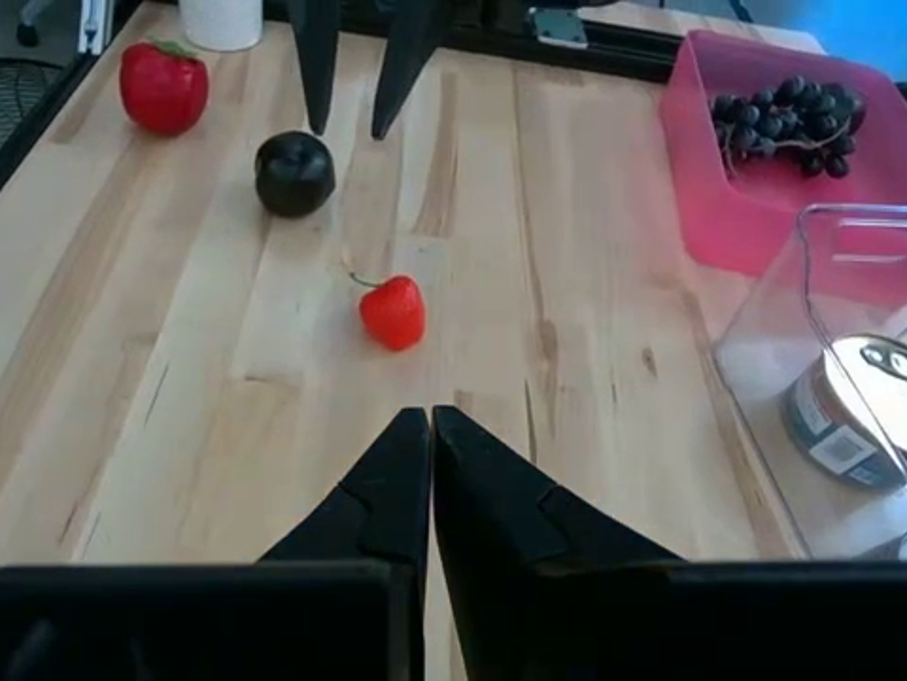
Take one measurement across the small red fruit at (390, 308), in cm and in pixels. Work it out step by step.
True span ≈ 4.3 cm
Endpoints: (385, 281), (400, 351)
Apparent span = √((400 − 385)² + (351 − 281)²) = 72 px
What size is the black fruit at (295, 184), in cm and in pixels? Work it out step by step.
True span ≈ 5.8 cm
Endpoints: (295, 131), (295, 218)
Apparent span = 218 − 131 = 87 px
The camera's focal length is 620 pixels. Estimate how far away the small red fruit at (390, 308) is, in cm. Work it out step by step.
Depth = focal length × true span ÷ apparent span = 620 × 4.3 ÷ 72 = 37.0 cm
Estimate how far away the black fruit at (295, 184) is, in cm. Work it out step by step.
Depth = focal length × true span ÷ apparent span = 620 × 5.8 ÷ 87 = 41.3 cm
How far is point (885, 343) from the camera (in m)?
0.367
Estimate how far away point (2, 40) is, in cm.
197.3
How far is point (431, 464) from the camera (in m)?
0.085
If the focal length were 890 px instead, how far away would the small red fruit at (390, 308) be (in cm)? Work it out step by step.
Depth = focal length × true span ÷ apparent span = 890 × 4.3 ÷ 72 = 53.2 cm
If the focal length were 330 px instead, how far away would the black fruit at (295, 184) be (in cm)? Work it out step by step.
Depth = focal length × true span ÷ apparent span = 330 × 5.8 ÷ 87 = 22.0 cm
